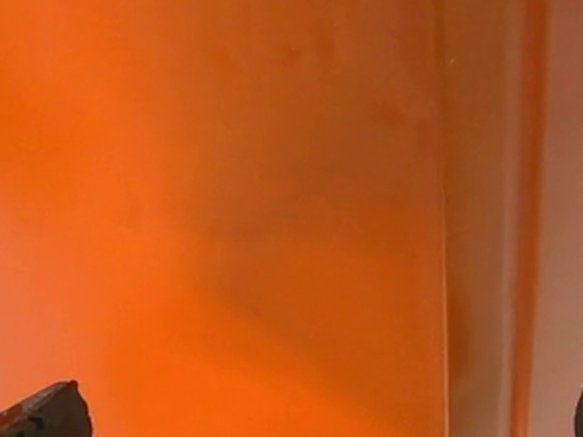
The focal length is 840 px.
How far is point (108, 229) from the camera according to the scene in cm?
19.3

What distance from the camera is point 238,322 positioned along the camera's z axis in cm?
17.4

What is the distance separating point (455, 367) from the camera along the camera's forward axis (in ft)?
0.478

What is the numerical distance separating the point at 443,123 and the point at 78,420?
0.251 ft

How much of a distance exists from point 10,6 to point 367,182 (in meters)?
0.094

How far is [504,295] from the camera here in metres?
0.149

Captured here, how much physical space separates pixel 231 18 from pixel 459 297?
0.199ft

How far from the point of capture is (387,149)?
0.441ft

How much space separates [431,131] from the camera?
0.128 meters

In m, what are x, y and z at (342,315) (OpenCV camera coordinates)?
(0.010, 0.018, 0.154)

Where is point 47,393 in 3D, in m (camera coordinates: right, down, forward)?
(-0.038, 0.027, 0.132)

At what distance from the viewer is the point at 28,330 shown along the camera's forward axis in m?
0.244

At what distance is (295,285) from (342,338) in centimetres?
1.3

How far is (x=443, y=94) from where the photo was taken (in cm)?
12.4

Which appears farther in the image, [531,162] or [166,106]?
[166,106]

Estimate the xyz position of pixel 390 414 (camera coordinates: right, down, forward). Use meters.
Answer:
(0.019, 0.037, 0.154)

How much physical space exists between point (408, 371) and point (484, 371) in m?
0.015

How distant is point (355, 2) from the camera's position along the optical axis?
12.8 centimetres
